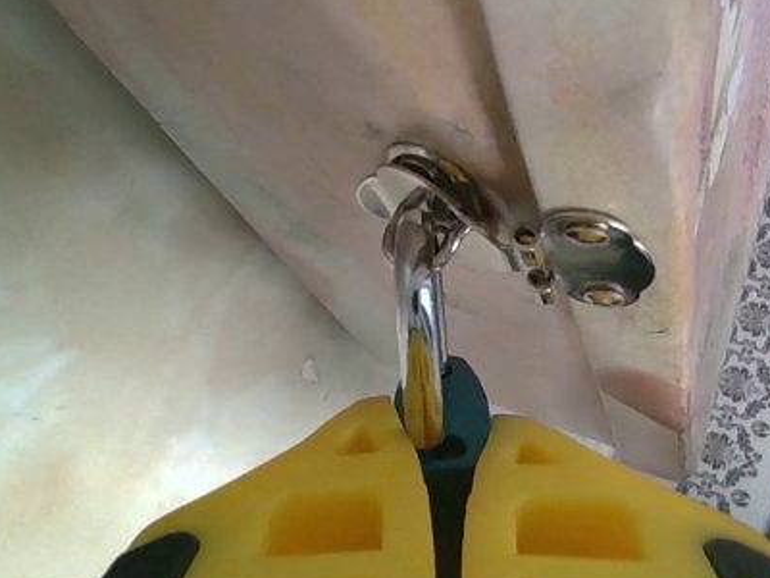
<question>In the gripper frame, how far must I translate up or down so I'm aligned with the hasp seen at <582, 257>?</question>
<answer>1.1 inches up.</answer>
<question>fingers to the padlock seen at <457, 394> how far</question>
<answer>Roughly 0.4 inches.</answer>
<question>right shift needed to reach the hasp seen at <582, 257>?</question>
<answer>Yes.</answer>
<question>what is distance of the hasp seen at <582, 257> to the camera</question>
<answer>Roughly 3.3 inches.</answer>
